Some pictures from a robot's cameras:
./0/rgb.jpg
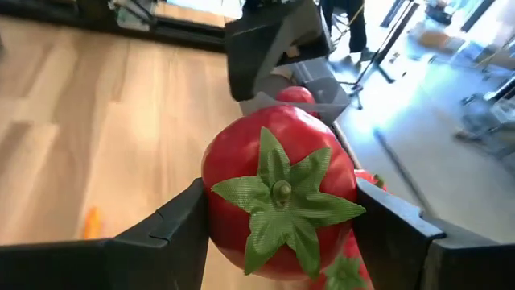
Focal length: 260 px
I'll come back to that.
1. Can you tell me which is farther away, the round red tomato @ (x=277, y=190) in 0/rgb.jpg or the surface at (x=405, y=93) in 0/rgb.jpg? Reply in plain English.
From the camera's viewpoint, the farther of the round red tomato @ (x=277, y=190) in 0/rgb.jpg and the surface at (x=405, y=93) in 0/rgb.jpg is the surface at (x=405, y=93) in 0/rgb.jpg.
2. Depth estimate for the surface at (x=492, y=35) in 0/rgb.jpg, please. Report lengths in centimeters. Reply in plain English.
From where the picture was taken, the surface at (x=492, y=35) in 0/rgb.jpg is about 402 centimeters away.
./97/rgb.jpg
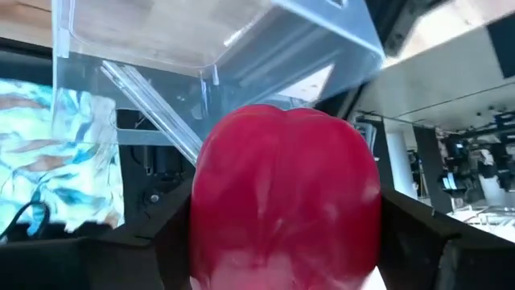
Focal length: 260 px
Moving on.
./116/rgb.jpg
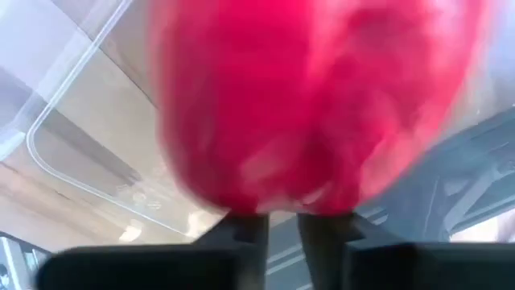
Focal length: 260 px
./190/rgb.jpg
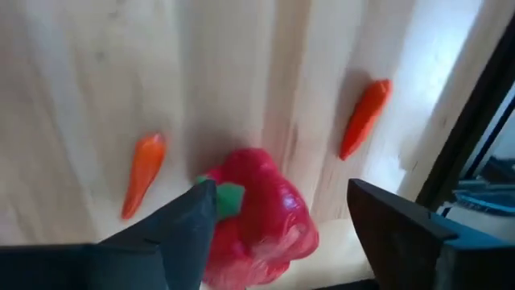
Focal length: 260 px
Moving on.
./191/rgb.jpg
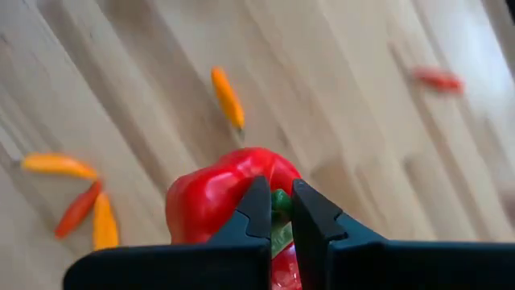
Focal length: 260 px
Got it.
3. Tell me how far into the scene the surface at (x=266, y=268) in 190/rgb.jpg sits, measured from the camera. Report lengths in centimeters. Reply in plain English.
The depth of the surface at (x=266, y=268) in 190/rgb.jpg is 12 centimeters.
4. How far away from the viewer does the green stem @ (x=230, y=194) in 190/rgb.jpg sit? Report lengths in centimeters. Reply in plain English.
In camera coordinates, the green stem @ (x=230, y=194) in 190/rgb.jpg has a depth of 12 centimeters.
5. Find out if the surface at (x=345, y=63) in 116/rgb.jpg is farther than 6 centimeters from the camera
Yes.
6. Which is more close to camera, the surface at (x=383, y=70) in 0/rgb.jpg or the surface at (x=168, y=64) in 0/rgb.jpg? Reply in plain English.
Looking at the surface at (x=383, y=70) in 0/rgb.jpg and the surface at (x=168, y=64) in 0/rgb.jpg, the camera sits closer to the surface at (x=168, y=64) in 0/rgb.jpg.
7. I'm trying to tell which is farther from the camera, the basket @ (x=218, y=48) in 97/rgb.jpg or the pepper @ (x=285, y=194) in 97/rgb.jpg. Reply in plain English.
Between the basket @ (x=218, y=48) in 97/rgb.jpg and the pepper @ (x=285, y=194) in 97/rgb.jpg, the object deeper in the scene is the basket.
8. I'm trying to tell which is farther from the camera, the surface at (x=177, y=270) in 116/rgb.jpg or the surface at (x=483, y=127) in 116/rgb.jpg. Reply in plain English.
Depth comparison of the surface at (x=177, y=270) in 116/rgb.jpg and the surface at (x=483, y=127) in 116/rgb.jpg: the farther is the surface at (x=483, y=127) in 116/rgb.jpg.
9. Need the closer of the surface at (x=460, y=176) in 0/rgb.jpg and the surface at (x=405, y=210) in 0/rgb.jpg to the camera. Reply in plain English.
Of the surface at (x=405, y=210) in 0/rgb.jpg and the surface at (x=460, y=176) in 0/rgb.jpg, the one nearer the lens is the surface at (x=405, y=210) in 0/rgb.jpg.
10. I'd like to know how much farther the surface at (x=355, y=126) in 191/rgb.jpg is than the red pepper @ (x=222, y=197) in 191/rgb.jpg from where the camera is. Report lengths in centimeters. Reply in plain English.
Taking the red pepper @ (x=222, y=197) in 191/rgb.jpg as the reference, the surface at (x=355, y=126) in 191/rgb.jpg is farther away by 16 centimeters.
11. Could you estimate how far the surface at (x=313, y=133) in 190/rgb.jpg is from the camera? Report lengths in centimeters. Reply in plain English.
The depth of the surface at (x=313, y=133) in 190/rgb.jpg is 16 centimeters.
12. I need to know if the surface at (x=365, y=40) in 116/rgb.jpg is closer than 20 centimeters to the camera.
Yes.
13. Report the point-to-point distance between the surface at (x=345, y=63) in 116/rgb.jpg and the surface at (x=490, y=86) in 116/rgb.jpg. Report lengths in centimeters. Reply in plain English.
Between the surface at (x=345, y=63) in 116/rgb.jpg and the surface at (x=490, y=86) in 116/rgb.jpg, the distance is 10 centimeters.
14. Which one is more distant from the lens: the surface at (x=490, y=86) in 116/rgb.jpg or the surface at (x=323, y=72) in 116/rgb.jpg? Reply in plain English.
Of the surface at (x=490, y=86) in 116/rgb.jpg and the surface at (x=323, y=72) in 116/rgb.jpg, the more remote from the camera is the surface at (x=490, y=86) in 116/rgb.jpg.
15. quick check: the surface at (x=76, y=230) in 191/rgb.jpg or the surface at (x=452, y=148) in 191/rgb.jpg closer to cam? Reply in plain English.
Comparing the surface at (x=76, y=230) in 191/rgb.jpg and the surface at (x=452, y=148) in 191/rgb.jpg, the smaller distance from the camera belongs to the surface at (x=76, y=230) in 191/rgb.jpg.
